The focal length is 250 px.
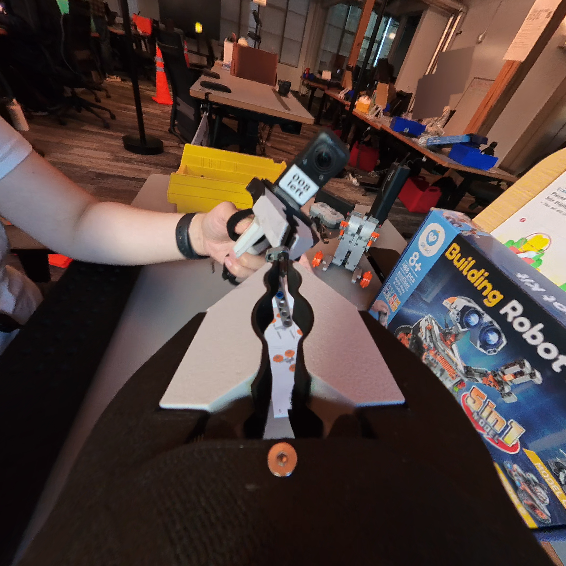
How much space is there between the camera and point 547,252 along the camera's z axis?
1.036 ft

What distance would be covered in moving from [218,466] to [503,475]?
32.3 cm

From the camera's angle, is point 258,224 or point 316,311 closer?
point 316,311

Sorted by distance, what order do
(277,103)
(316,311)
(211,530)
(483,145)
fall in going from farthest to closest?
(483,145)
(277,103)
(316,311)
(211,530)

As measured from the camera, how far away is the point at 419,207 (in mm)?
2909

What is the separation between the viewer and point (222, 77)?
6.892 feet

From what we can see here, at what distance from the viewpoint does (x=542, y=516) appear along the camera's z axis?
8.00 inches

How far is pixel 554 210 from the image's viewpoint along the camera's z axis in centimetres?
32.1

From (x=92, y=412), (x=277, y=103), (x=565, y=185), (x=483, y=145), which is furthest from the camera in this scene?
(x=483, y=145)

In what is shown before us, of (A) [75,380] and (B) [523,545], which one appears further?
(A) [75,380]

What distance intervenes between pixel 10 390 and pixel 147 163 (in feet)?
8.906

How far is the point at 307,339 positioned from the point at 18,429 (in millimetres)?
332

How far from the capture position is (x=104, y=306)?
1.188 ft

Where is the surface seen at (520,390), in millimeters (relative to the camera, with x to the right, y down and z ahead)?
(216, 98, 225)

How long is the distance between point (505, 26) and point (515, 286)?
723.1cm

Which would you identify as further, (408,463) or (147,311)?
(147,311)

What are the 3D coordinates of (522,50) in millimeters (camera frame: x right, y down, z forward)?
(2300, -2224, 2384)

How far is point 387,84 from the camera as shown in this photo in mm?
2897

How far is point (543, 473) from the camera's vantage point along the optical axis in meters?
0.205

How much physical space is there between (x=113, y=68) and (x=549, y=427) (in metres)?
6.048

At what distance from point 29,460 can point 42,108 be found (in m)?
3.893

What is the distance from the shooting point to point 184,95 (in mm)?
1888

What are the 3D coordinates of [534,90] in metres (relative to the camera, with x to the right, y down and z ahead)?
(4.431, -3.391, 4.375)
